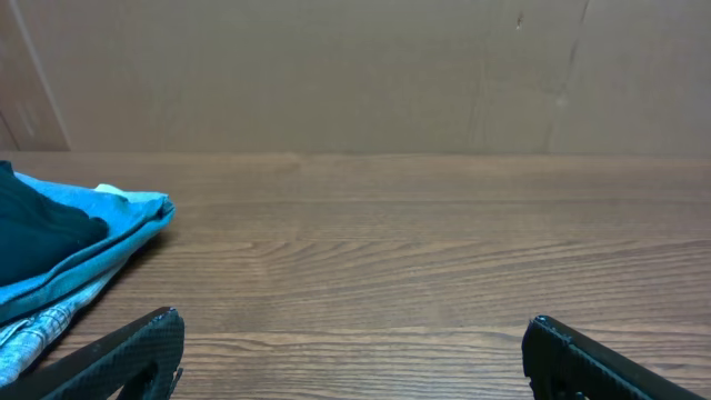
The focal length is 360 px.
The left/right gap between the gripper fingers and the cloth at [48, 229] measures 25.0 centimeters to the left.
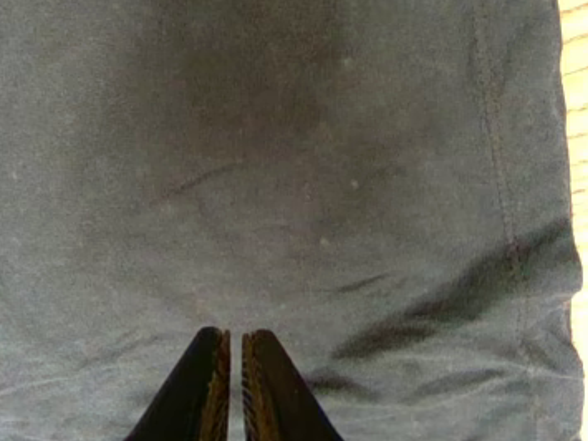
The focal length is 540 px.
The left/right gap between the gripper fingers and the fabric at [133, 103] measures 3.1 centimeters to the left.
